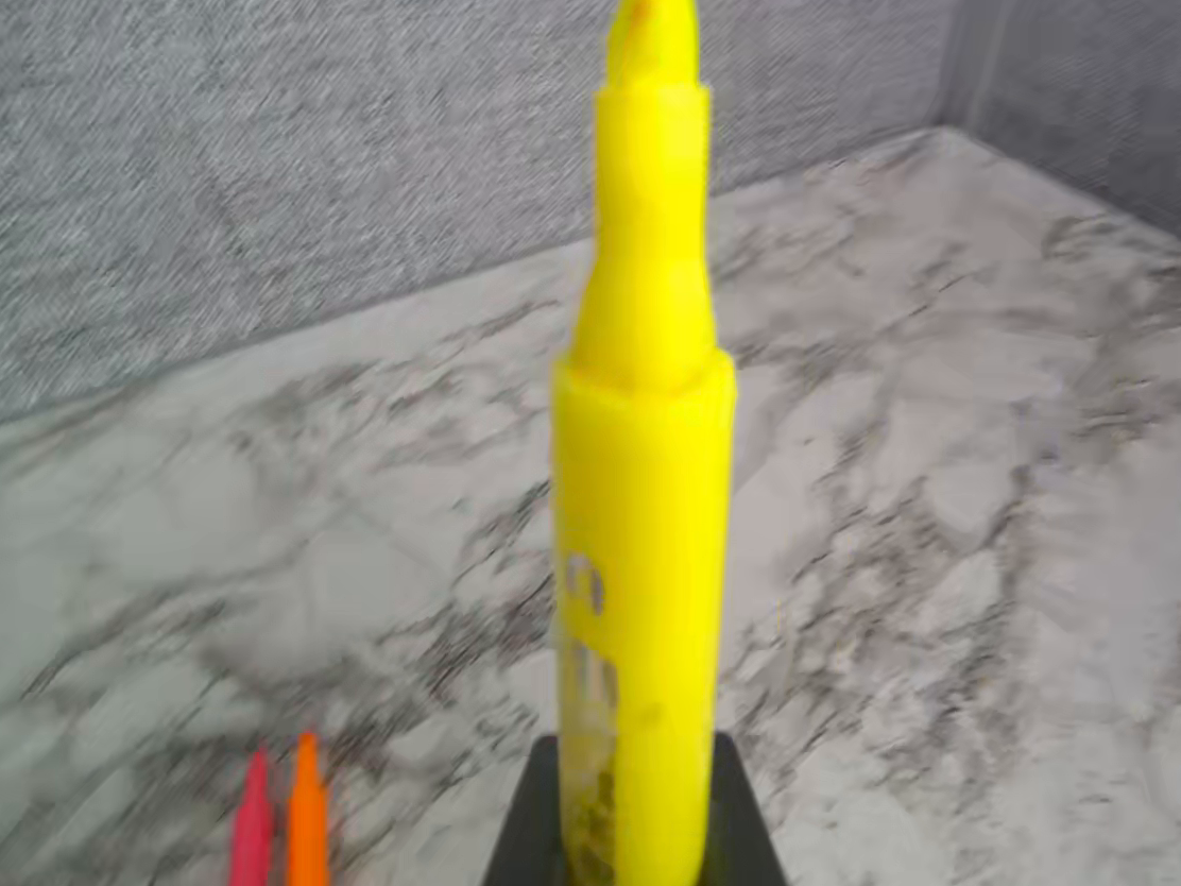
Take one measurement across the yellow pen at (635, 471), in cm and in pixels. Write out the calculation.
True span ≈ 1.4 cm
Endpoints: (554, 471), (729, 471)
Apparent span = 729 - 554 = 175 px
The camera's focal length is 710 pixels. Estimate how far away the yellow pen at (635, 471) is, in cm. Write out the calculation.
Depth = focal length × true span / apparent span = 710 × 1.4 / 175 = 5.7 cm
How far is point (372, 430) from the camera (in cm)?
46.3
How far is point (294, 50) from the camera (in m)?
0.493
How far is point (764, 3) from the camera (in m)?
0.671
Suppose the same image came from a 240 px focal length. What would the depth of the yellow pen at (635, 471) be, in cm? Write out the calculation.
Depth = focal length × true span / apparent span = 240 × 1.4 / 175 = 1.9 cm
